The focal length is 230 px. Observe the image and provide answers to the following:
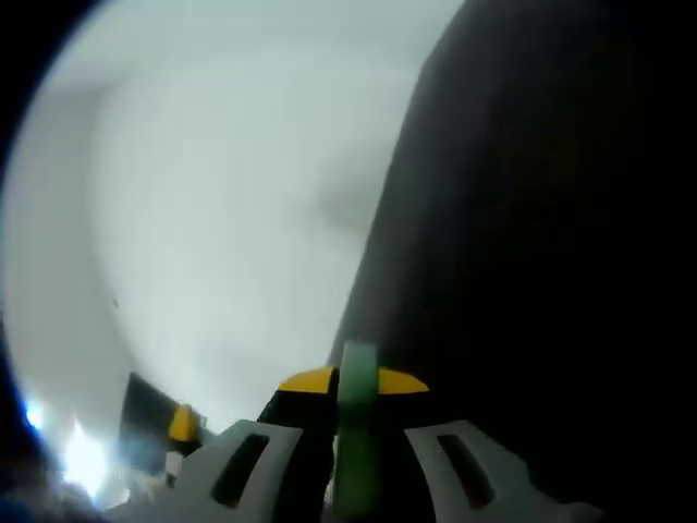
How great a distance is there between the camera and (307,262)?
2.505 feet

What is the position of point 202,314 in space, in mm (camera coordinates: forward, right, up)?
(896, -691, -238)

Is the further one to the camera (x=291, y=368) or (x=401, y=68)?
(x=291, y=368)

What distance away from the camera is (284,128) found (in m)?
0.57

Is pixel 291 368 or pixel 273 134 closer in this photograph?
pixel 273 134

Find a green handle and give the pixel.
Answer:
(357,458)

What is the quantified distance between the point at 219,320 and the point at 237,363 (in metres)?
0.30

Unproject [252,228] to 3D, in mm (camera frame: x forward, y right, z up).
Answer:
(715, -327, 117)

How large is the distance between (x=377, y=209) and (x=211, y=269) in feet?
2.17

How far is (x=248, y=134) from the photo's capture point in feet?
1.90

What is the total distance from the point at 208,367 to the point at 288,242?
1011mm

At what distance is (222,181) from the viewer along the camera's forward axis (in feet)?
2.11

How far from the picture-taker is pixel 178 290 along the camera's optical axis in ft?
2.77

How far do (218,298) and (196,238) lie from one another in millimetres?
269

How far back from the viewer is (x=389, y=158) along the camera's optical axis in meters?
0.61

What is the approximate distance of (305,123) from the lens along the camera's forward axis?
1.864ft

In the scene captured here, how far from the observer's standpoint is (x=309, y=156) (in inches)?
24.12

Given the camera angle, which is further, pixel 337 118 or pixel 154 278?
pixel 154 278
